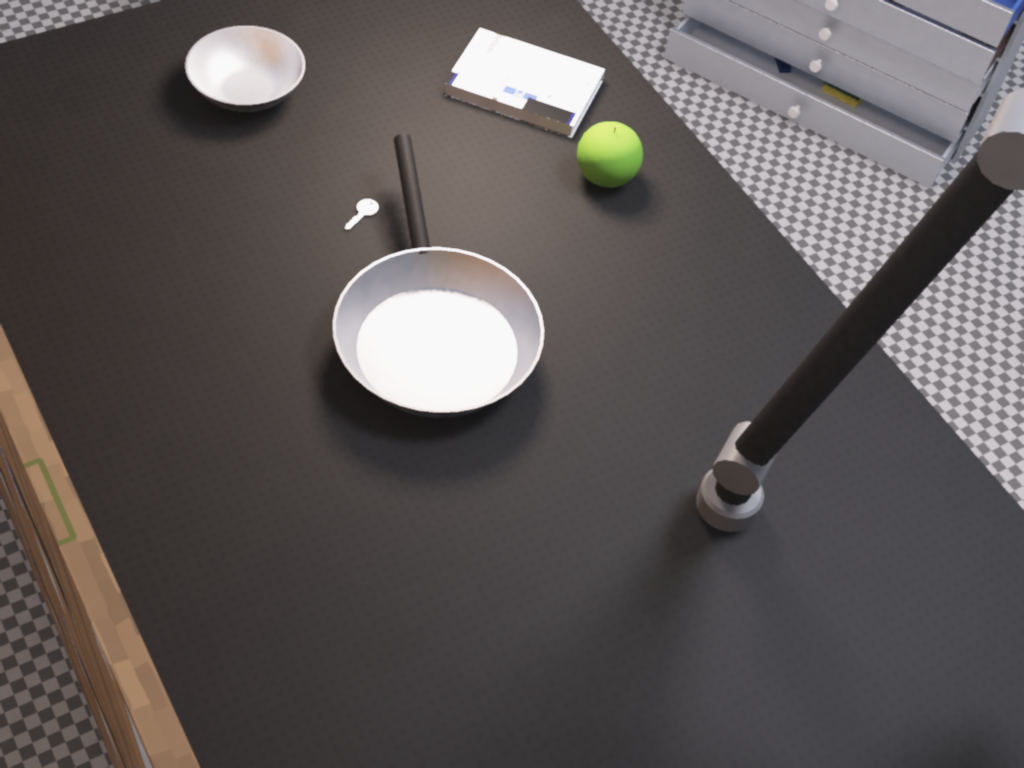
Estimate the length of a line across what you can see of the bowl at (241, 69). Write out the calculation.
Real span ~ 15.2 cm
Opposite edges: (186, 69), (304, 69)
Span in pixels = 304 - 186 = 118 px
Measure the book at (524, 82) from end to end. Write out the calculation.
Real span ~ 18.9 cm
Opposite edges: (459, 60), (589, 104)
Span in pixels = sqrt((589 - 459)**2 + (104 - 60)**2) = 137 px
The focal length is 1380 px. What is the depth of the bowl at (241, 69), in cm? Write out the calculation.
Depth = focal length * real span / span in pixels = 1380 * 15.2 / 118 = 177.8 cm
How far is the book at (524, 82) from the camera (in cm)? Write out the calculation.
Depth = focal length * real span / span in pixels = 1380 * 18.9 / 137 = 190.4 cm
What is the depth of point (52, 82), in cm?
181.8
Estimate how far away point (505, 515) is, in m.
1.486
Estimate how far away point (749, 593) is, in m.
1.456
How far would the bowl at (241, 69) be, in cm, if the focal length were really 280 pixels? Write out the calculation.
Depth = focal length * real span / span in pixels = 280 * 15.2 / 118 = 36.1 cm
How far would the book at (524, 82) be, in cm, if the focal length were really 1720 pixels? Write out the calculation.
Depth = focal length * real span / span in pixels = 1720 * 18.9 / 137 = 237.3 cm
